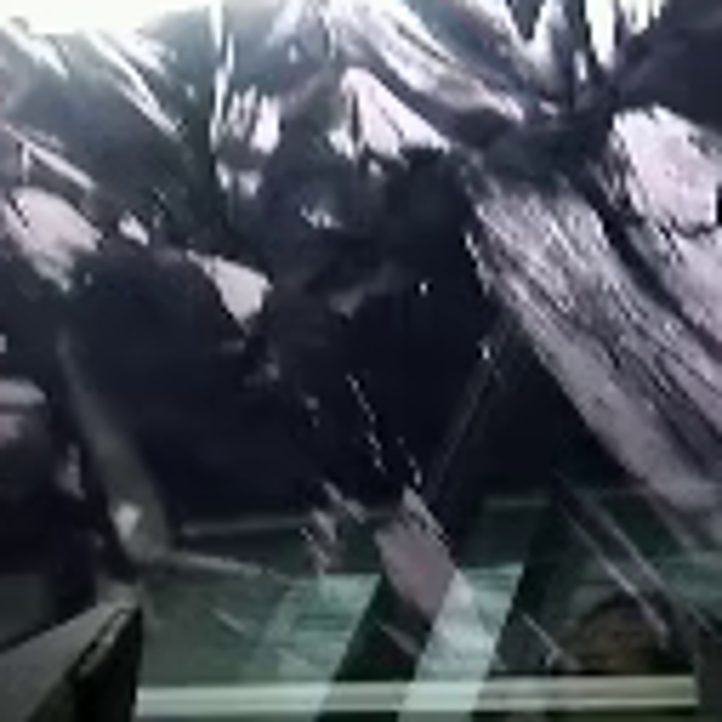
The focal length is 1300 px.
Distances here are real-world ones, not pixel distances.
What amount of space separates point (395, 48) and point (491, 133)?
3.1 cm

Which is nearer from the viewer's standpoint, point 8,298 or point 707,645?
point 707,645

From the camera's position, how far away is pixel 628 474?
0.376m

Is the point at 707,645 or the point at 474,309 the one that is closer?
the point at 707,645

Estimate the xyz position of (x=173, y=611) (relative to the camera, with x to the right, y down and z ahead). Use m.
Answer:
(-0.068, 0.091, 0.468)

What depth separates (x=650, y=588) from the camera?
0.397 metres

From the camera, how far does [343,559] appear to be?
429 millimetres

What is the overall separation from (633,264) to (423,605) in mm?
150

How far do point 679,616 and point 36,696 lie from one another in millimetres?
309

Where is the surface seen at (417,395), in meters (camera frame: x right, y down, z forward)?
(0.017, 0.010, 0.381)

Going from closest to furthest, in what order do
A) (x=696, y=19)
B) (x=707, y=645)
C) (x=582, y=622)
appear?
(x=707, y=645)
(x=696, y=19)
(x=582, y=622)

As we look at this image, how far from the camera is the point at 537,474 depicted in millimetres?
385

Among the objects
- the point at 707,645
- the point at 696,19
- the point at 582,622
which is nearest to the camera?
the point at 707,645

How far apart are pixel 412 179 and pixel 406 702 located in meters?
0.206

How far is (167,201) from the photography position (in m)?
0.369

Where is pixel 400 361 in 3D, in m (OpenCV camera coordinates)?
(0.011, 0.000, 0.376)

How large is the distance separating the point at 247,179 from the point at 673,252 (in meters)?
0.115

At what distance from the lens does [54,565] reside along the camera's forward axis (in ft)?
1.550

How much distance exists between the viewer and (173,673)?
489 mm

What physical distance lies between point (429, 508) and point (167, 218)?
119 millimetres

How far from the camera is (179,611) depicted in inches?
18.40

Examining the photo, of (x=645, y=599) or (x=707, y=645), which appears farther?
(x=645, y=599)

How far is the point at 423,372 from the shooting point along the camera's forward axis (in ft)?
1.232
